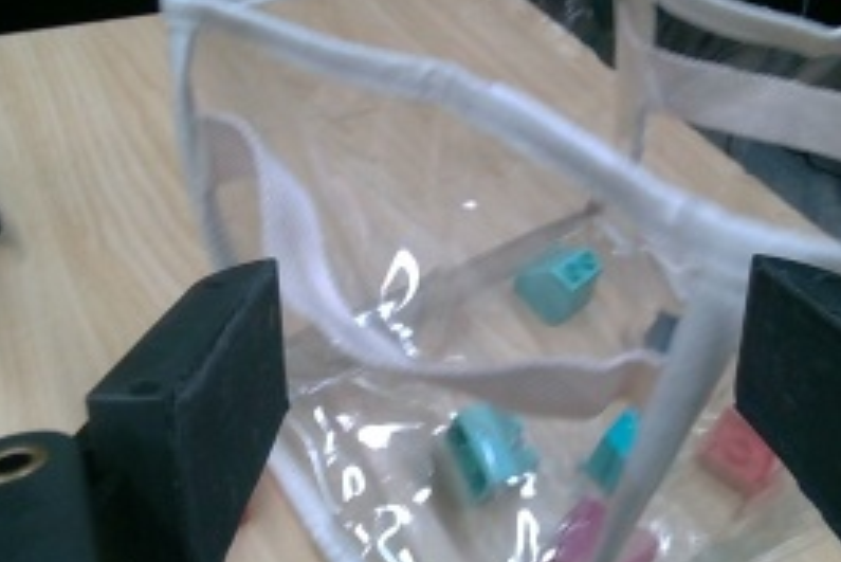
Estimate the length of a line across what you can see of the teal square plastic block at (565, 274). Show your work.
Real span ≈ 4.1 cm
Edge pixels: (533, 307), (589, 251)
Apparent span = √((589 − 533)² + (307 − 251)²) = 79 px
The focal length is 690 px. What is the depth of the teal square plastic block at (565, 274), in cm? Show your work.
Depth = focal length × real span / apparent span = 690 × 4.1 / 79 = 35.8 cm
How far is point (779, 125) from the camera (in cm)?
28.1
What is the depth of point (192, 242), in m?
0.358
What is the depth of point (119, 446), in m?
0.065
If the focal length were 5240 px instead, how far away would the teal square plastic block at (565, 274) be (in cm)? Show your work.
Depth = focal length × real span / apparent span = 5240 × 4.1 / 79 = 271.9 cm
